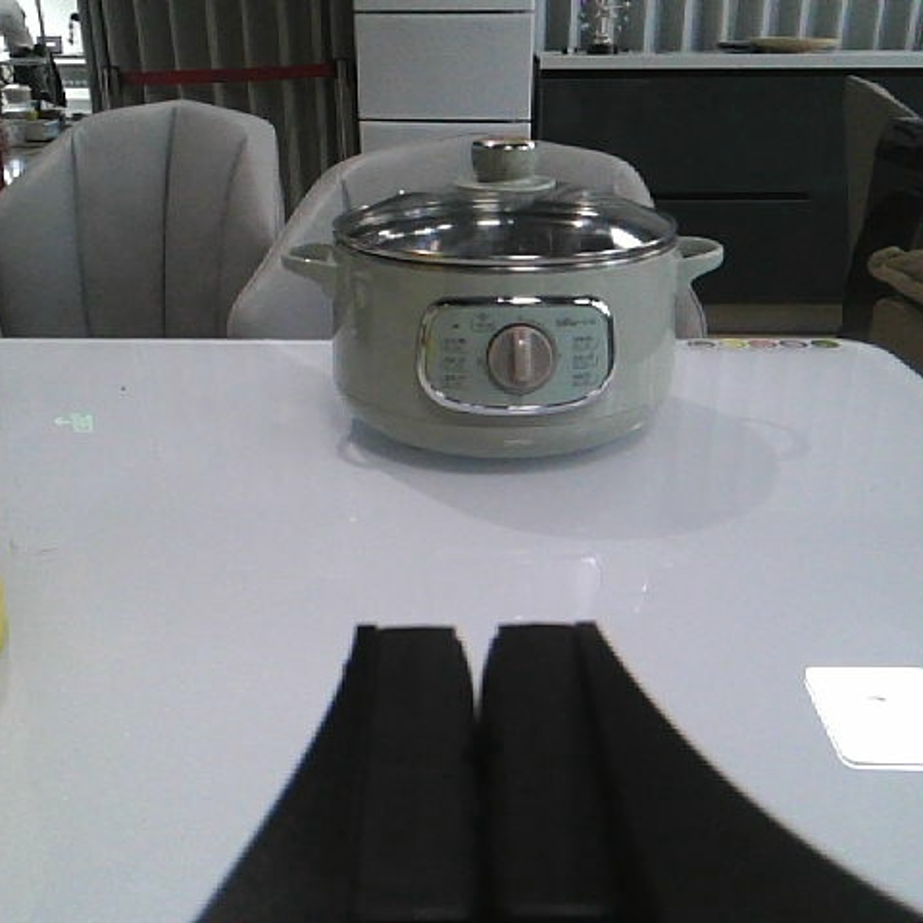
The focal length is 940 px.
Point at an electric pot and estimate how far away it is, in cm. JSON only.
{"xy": [508, 299], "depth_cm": 56.0}
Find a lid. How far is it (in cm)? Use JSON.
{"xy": [514, 206], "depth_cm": 63.6}
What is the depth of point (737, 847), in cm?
8.0
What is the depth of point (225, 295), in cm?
146.7
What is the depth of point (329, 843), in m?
0.08
